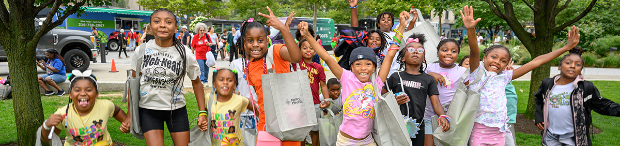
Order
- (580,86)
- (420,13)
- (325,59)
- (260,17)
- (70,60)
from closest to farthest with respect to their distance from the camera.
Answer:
(325,59) → (580,86) → (420,13) → (70,60) → (260,17)

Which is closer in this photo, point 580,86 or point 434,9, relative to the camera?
point 580,86

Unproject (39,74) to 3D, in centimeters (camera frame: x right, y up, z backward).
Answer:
(-763, -4, -1105)

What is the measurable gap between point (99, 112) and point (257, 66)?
135 cm

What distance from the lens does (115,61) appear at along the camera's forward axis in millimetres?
15352

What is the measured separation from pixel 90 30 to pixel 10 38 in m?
20.8

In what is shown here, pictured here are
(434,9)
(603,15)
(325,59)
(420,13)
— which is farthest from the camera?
(603,15)

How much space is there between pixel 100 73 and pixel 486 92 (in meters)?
10.6

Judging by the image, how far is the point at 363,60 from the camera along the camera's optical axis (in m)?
3.20

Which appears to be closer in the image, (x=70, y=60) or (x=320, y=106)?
(x=320, y=106)

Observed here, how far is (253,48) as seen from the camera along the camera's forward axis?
304 cm

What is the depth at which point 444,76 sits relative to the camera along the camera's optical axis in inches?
148

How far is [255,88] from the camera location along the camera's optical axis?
128 inches

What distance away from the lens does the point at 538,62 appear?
3.54m

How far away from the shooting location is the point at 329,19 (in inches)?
975

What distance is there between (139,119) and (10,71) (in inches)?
61.4

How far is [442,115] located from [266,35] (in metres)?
1.62

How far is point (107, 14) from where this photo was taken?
22.3m

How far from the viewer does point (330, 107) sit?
381 cm

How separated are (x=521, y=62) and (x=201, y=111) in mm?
16572

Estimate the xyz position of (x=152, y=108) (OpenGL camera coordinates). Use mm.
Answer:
(-1290, -293, -3205)

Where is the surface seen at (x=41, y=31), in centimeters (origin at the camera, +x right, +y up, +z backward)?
(-251, 39, -366)

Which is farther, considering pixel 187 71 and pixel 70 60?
pixel 70 60
